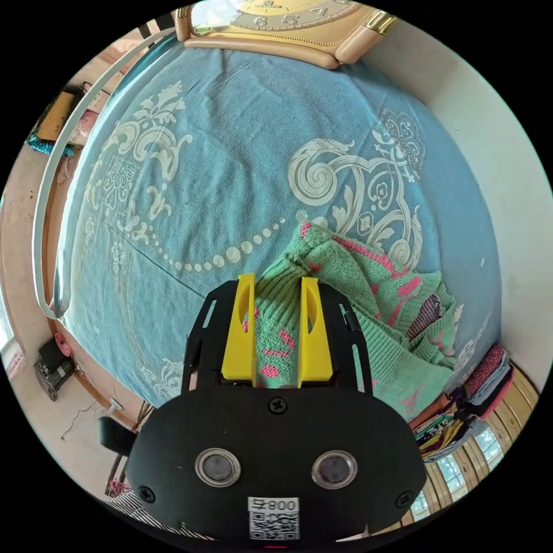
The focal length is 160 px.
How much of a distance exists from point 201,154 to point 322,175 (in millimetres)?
147

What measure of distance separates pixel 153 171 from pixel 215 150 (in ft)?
0.301

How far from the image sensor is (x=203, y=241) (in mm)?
176

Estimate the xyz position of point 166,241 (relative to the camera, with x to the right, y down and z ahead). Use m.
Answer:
(-0.144, -0.050, 0.173)

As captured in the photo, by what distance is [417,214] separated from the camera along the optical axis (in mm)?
166

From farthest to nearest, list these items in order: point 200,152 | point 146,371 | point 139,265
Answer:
point 146,371
point 139,265
point 200,152

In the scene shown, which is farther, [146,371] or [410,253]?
[146,371]

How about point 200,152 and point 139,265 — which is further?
point 139,265

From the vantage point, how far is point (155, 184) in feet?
0.493

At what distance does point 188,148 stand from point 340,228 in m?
0.213

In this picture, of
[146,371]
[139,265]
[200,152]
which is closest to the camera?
[200,152]

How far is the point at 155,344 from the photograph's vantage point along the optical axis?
0.218 metres

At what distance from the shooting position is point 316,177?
0.517 ft

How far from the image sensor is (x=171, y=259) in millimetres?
180

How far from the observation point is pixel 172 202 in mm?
160

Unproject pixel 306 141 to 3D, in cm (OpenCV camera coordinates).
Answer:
(3.2, -16.0, 14.3)

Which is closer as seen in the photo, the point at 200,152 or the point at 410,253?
the point at 200,152

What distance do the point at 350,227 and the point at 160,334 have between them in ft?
1.050

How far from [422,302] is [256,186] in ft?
0.941

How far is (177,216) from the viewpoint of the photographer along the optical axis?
166 mm

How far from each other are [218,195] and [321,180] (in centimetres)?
11.9

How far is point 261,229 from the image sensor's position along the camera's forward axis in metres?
0.175

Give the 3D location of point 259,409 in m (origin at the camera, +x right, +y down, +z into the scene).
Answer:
(-0.006, 0.042, 0.043)
